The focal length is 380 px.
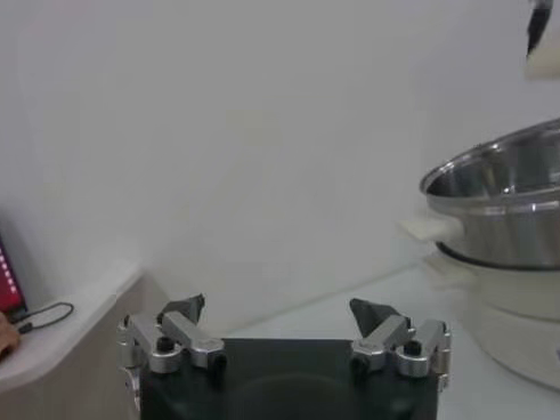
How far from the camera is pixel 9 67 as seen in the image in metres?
0.695

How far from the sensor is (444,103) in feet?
2.337

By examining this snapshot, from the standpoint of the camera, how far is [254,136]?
721 millimetres

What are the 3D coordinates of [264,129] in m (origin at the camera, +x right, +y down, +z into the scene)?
(-0.031, -0.153, 0.719)

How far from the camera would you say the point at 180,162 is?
2.390ft

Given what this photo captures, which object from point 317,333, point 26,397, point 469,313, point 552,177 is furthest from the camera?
point 26,397

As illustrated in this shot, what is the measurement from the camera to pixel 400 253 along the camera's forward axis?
0.765 metres

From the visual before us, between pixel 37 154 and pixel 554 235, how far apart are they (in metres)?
0.829

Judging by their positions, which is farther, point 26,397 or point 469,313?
point 26,397

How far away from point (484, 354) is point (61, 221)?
0.772 m

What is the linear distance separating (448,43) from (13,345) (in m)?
0.860

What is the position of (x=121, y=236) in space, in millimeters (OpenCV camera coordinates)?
(-325, 55, 753)

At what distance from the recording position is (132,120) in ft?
2.342

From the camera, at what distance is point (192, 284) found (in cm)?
77.2

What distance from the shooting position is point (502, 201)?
34.5 cm

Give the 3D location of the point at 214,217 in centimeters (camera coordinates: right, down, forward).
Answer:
(-13.1, 1.5, 74.8)

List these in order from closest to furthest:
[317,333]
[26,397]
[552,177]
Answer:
[552,177]
[317,333]
[26,397]

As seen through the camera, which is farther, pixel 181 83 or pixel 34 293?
pixel 34 293

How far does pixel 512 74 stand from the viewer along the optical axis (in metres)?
0.703

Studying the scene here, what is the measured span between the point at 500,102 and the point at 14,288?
1.007 metres

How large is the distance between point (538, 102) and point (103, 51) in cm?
81.2

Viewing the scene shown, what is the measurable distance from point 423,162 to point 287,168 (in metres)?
0.259

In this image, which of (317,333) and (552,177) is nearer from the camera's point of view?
(552,177)
